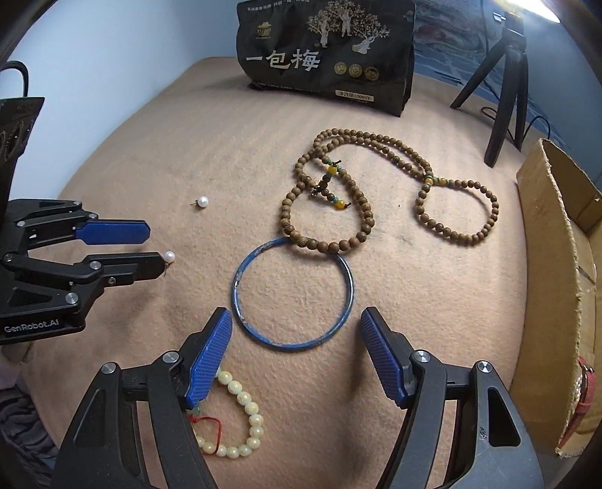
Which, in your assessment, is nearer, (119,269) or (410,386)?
(410,386)

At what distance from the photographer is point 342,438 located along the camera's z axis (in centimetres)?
9.0

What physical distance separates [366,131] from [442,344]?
197mm

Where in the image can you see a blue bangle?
(294, 289)

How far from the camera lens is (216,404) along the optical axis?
10.5cm

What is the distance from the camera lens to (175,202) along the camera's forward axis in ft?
0.593

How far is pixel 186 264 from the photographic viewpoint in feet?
0.491

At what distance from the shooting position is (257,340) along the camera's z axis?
121mm

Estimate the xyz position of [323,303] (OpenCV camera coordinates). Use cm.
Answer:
(1.5, 3.0, 12.7)

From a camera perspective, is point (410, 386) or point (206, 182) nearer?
point (410, 386)

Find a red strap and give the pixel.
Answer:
(587, 393)

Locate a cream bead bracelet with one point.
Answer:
(240, 418)

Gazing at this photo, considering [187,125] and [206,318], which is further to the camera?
[187,125]

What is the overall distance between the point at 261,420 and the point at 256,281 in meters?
0.082

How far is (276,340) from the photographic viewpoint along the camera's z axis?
120 mm

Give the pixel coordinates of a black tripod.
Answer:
(507, 87)

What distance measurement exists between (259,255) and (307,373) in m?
0.078

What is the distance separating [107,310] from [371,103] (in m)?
0.338

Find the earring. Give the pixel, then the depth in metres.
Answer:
(170, 257), 0.151 metres

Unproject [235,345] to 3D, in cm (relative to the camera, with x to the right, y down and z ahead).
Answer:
(-3.5, 5.4, 12.1)

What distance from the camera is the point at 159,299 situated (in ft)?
0.458

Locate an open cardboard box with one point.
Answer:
[556, 271]

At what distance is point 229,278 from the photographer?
141 millimetres
